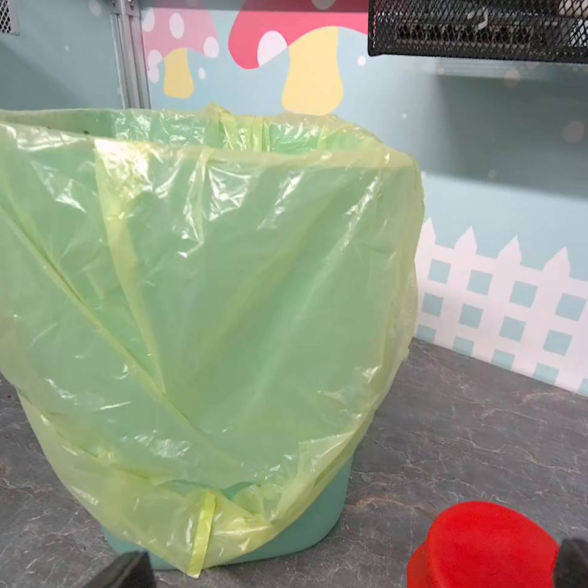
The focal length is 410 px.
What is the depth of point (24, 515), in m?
0.317
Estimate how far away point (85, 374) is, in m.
0.184
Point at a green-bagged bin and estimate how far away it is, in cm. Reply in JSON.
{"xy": [198, 249], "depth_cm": 15.7}
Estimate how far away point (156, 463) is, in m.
0.206
